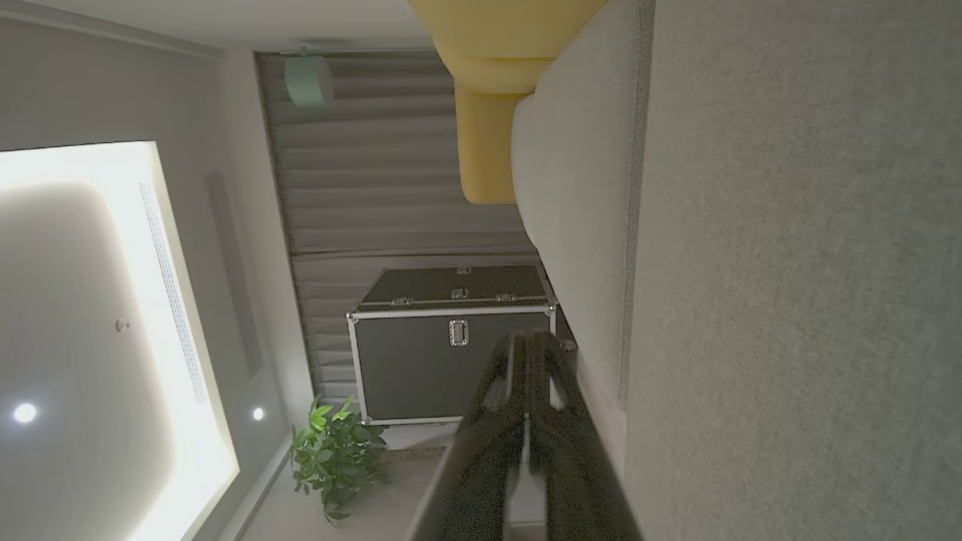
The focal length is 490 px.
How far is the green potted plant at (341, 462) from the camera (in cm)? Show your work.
True size ≈ 62.4 cm
Endpoints: (304, 426), (368, 487)
Apparent size = √((368 - 304)² + (487 - 426)²) = 88 px
Distance from the camera = focal length × true size / apparent size = 490 × 62.4 / 88 = 347.5 cm
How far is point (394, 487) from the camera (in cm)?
354.9
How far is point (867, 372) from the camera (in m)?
0.15
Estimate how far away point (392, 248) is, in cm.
374.7
